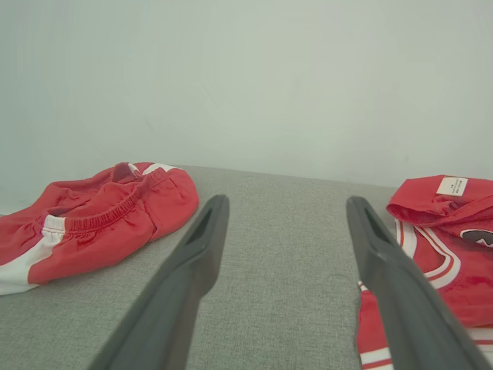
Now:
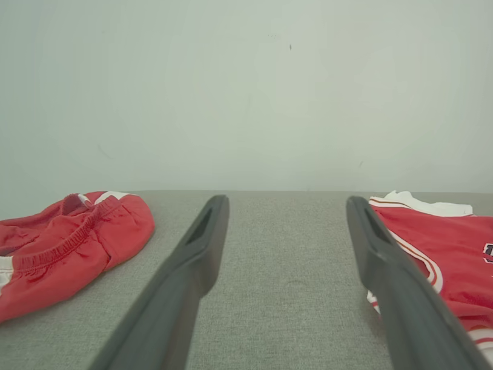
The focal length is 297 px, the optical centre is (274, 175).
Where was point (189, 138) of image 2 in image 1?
[234, 117]
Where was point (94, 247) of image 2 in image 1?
[142, 216]
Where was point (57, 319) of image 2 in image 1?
[103, 283]
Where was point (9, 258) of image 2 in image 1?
[62, 219]
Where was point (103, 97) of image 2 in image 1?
[155, 70]
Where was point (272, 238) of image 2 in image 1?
[315, 227]
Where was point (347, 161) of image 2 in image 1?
[396, 154]
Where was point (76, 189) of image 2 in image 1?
[126, 157]
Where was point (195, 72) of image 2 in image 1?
[246, 50]
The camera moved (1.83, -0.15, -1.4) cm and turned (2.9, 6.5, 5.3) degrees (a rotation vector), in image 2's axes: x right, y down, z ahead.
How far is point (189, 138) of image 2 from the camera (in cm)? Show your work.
Same point in image 1: (234, 117)
Lens distortion: small
Corrected for the turn = (234, 117) rotated by (-2.9, -6.5, -5.3) degrees = (195, 137)
Disparity in x = 195 - 189 = 6 px, too small to triangulate
Estimated depth ≈ 65.4 cm
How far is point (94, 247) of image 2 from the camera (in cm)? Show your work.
Same point in image 1: (142, 216)
Lens distortion: small
Corrected for the turn = (142, 216) rotated by (-2.9, -6.5, -5.3) degrees = (103, 249)
Disparity in x = 103 - 94 = 9 px, too small to triangulate
Estimated depth ≈ 31.6 cm
